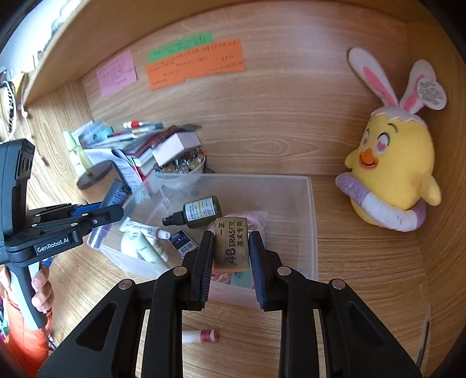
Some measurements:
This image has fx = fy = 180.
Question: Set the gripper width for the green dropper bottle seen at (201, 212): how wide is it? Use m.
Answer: 0.04 m.

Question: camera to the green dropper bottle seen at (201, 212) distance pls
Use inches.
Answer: 10 in.

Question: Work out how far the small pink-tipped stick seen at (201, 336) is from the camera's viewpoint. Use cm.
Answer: 14 cm.

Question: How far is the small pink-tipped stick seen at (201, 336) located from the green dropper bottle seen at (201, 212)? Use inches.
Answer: 7 in.

